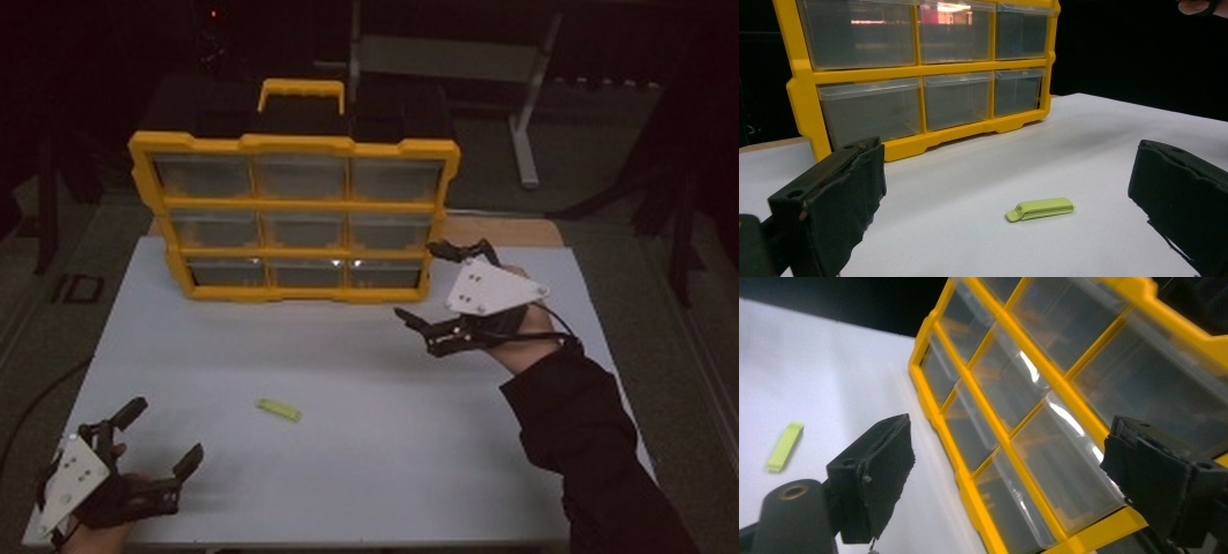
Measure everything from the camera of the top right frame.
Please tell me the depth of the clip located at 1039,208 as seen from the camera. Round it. The depth is 0.23 m.
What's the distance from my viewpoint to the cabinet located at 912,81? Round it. Somewhere near 0.32 m.
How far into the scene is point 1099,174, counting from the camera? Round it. It's about 0.31 m away.
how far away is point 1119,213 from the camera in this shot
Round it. I'd say 0.24 m.
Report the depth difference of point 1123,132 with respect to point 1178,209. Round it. 0.37 m.
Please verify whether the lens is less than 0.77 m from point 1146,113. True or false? True.
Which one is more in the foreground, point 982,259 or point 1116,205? Point 982,259 is closer.
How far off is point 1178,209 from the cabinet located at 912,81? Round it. ~0.30 m
